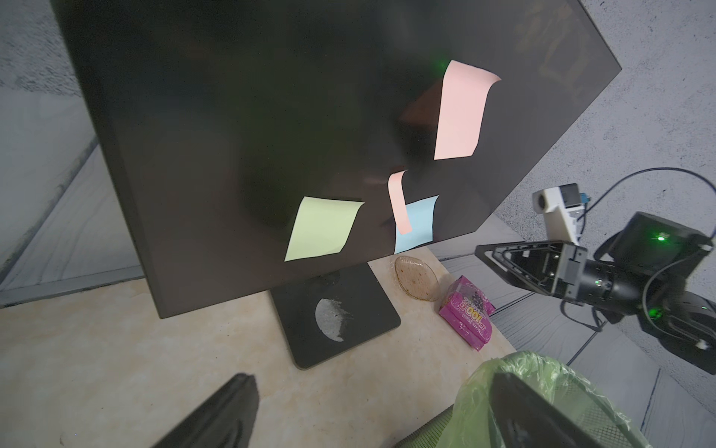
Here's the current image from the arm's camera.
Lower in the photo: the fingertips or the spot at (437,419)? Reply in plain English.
The spot at (437,419) is lower in the photo.
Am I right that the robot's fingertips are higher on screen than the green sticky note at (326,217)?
No.
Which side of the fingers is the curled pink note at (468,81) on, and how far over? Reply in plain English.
Approximately 9.8 cm right.
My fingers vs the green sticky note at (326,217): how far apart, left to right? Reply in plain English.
3.9 cm left to line up with the green sticky note at (326,217).
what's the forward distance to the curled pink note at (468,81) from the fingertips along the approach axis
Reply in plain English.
20.6 cm more.
